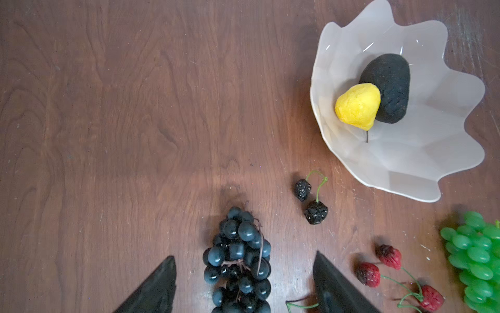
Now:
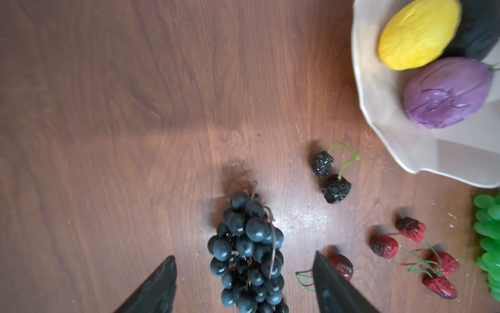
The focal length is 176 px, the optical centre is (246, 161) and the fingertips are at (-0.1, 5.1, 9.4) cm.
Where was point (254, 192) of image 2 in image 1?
[246, 210]
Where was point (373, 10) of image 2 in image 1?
[327, 88]
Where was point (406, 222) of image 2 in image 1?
[383, 248]
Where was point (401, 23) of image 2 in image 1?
[347, 97]
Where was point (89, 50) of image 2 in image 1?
[135, 100]
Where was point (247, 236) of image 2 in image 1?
[239, 237]
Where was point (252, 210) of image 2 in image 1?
[244, 217]
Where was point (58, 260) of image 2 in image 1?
[57, 269]
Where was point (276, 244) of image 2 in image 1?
[264, 252]
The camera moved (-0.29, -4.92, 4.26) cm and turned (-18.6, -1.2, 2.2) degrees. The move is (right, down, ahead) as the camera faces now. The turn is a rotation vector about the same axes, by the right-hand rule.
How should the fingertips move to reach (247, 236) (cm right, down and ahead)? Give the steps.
Same point in image 1: (239, 237)
Lens distortion: small
With the camera's turn undone = (239, 237) rotated by (18.6, 1.2, -2.2) degrees = (245, 176)
Parallax in y = 176 − 236 = -60 px
Pixels from centre = 176 − 161 = 15 px
Depth = (focal length × move down − pixels from centre × move ahead) / parallax = (176 × (-4.92) − 15 × 4.26) / (-60) = (-865.92 − 63.9) / (-60) = -929.82 / (-60) = 15.5 cm
Right of the camera ≈ 0.1 cm
Down from the camera ≈ 6.1 cm
Offset = (right, down, depth) − fingertips = (0.1, 6.1, 15.5) − (-0.1, 5.1, 9.4) = (0.2, 1.0, 6.1) cm
Is that point where the fingertips would close? no
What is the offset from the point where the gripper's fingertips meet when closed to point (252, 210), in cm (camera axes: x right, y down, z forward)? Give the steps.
Same point in image 1: (244, 217)
Lens distortion: small
With the camera's turn undone = (244, 217) rotated by (18.6, 1.2, -2.2) degrees = (249, 158)
Parallax in y = 158 − 210 = -52 px
Pixels from centre = 158 − 161 = -3 px
Depth = (focal length × move down − pixels from centre × move ahead) / parallax = (176 × (-4.92) − (-3) × 4.26) / (-52) = (-865.92 − (-12.78)) / (-52) = -853.14 / (-52) = 16.4 cm
Right of the camera ≈ 0.6 cm
Down from the camera ≈ 4.2 cm
Offset = (right, down, depth) − fingertips = (0.6, 4.2, 16.4) − (-0.1, 5.1, 9.4) = (0.7, -0.9, 7.0) cm
Is that point where the fingertips would close? no
